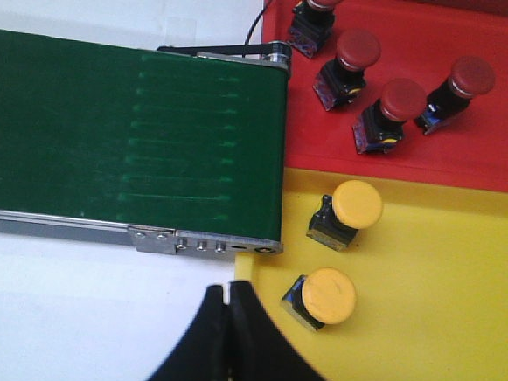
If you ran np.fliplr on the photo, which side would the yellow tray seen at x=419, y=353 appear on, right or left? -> Left.
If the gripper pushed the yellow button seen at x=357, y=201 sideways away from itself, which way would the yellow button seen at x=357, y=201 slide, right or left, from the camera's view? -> Right.
